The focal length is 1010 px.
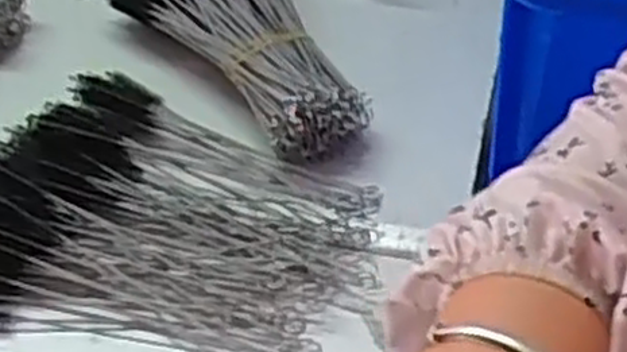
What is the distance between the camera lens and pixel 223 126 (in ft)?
1.894

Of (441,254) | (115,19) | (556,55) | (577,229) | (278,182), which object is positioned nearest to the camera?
(577,229)

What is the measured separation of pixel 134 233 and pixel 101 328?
5.2cm

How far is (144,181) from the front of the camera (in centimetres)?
54.8

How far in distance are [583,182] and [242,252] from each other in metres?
0.218

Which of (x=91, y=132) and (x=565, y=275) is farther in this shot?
(x=91, y=132)

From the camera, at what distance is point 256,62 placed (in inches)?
22.65

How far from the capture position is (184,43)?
62.1 cm

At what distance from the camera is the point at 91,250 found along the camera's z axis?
509 millimetres

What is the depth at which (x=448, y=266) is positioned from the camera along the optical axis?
0.344m

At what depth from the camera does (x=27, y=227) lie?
1.682 feet

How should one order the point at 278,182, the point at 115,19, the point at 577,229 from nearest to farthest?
the point at 577,229 → the point at 278,182 → the point at 115,19

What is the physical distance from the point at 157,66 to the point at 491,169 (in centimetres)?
22.2

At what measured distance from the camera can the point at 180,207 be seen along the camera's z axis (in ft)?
1.763

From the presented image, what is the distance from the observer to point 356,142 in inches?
22.54

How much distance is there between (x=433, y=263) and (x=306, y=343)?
150 millimetres

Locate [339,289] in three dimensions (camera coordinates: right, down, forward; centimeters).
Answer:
(1.3, 5.6, 49.8)

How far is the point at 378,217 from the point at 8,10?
0.290 m

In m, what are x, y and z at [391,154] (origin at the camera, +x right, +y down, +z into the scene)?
(0.044, -0.012, 0.574)

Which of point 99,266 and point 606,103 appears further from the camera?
point 99,266

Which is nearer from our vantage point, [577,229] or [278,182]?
[577,229]

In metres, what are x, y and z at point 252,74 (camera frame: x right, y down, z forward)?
(-0.035, -0.058, 0.575)

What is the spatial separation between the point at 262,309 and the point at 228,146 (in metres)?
0.115
